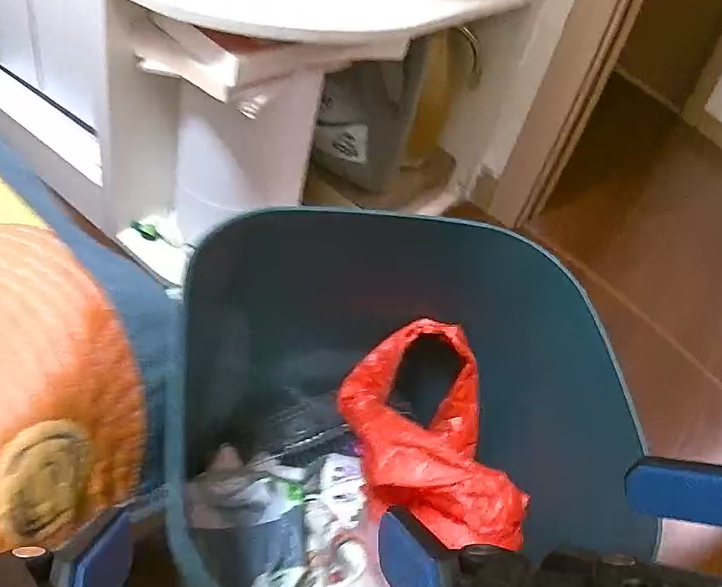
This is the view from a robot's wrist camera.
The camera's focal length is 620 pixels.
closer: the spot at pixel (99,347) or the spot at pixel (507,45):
The spot at pixel (99,347).
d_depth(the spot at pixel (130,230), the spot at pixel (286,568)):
0.54 meters.
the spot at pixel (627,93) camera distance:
1.78 meters.
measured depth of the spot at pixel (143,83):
0.72 meters.
